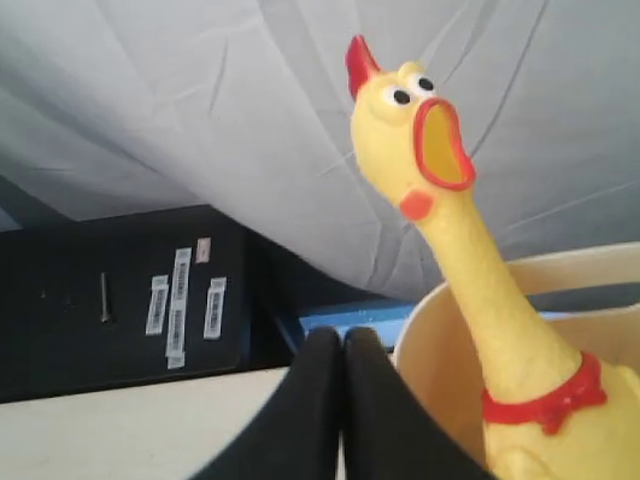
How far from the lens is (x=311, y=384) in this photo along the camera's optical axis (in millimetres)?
93

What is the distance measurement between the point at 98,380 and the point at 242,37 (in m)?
0.424

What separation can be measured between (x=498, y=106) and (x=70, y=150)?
0.408m

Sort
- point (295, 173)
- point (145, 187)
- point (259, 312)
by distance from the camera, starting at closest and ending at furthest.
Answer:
point (295, 173)
point (145, 187)
point (259, 312)

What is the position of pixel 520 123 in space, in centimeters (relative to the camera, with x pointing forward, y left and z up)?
(44.3, -15.1, 8.8)

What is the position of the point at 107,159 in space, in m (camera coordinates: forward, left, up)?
(0.605, 0.214, 0.081)

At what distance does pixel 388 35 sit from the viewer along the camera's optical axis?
0.373 m

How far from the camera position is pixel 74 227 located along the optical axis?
0.769m

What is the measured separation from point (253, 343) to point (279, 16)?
0.413 m

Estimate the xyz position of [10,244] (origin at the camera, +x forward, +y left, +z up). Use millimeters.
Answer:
(772, 392, -4)

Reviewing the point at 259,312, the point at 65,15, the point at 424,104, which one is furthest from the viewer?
the point at 259,312

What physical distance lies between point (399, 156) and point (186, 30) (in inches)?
8.66

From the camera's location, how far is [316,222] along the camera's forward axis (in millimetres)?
545

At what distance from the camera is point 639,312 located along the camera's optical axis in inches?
11.76

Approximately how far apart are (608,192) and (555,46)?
0.577ft

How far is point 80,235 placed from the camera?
0.760 metres

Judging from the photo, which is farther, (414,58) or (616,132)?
(616,132)

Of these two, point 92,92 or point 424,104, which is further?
point 92,92

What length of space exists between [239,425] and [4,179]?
1.533ft

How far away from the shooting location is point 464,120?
43.7cm

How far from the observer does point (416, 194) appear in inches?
8.28

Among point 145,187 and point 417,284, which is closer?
point 417,284

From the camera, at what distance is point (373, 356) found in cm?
10.2
